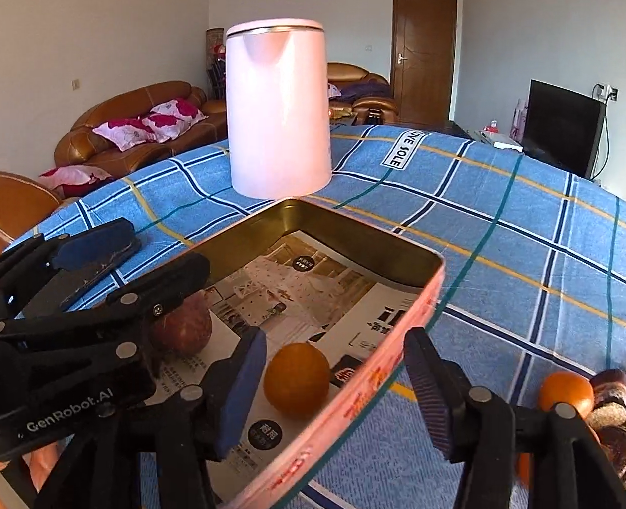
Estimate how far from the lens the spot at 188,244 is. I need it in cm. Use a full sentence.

The distance between the lens and the spot at 188,244 is 29 centimeters.

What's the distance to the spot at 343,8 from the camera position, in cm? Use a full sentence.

Relative to the camera, the spot at 343,8 sits at a depth of 307 centimeters.

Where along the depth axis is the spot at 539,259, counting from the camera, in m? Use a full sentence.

The range from the camera to the spot at 539,259 is 0.25 meters.

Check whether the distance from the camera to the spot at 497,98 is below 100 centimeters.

no

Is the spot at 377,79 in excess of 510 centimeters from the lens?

no

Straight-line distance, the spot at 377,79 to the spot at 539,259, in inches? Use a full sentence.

The spot at 377,79 and the spot at 539,259 sit about 146 inches from each other.

